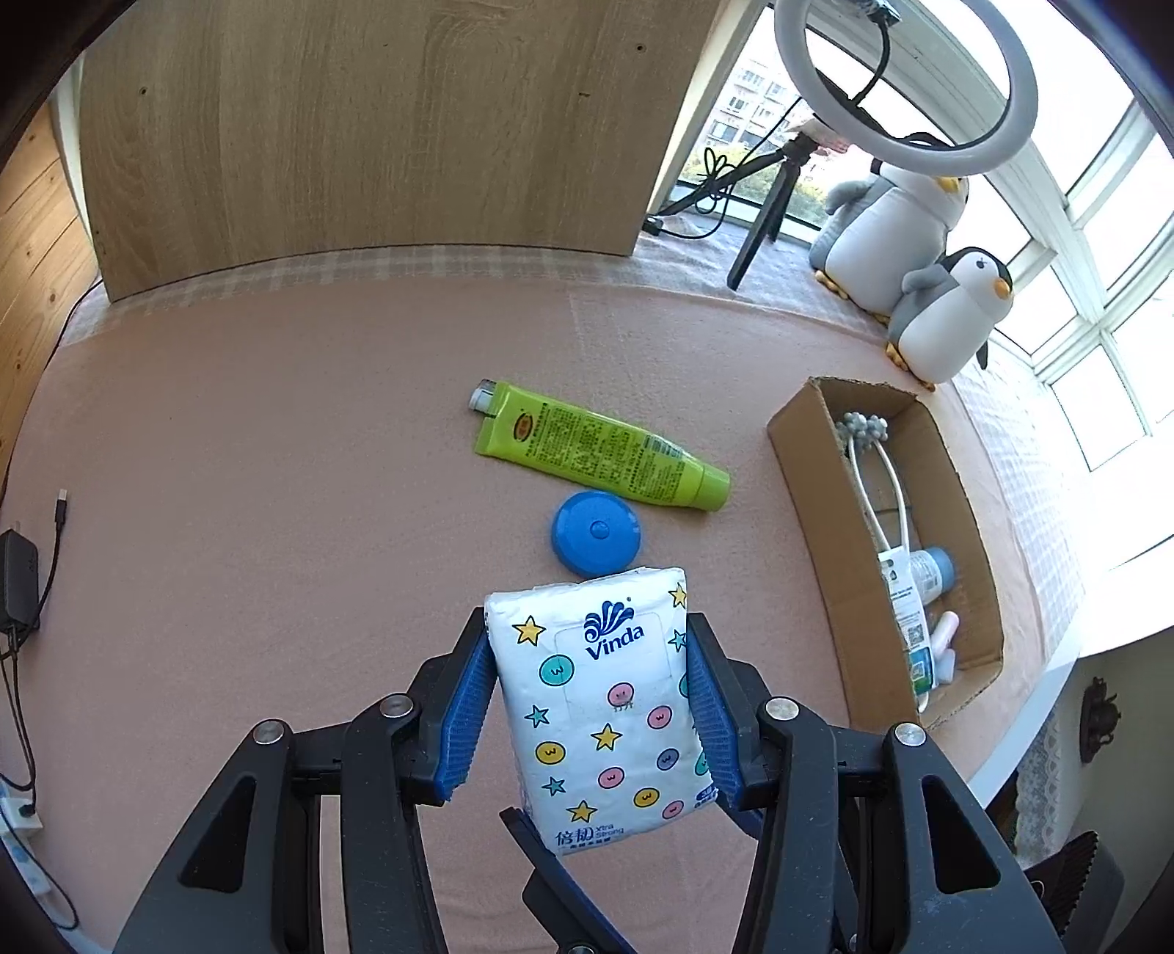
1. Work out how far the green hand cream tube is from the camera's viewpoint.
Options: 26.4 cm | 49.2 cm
26.4 cm
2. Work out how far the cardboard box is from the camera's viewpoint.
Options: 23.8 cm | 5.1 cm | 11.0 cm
23.8 cm
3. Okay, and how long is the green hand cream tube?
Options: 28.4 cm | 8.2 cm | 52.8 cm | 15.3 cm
15.3 cm
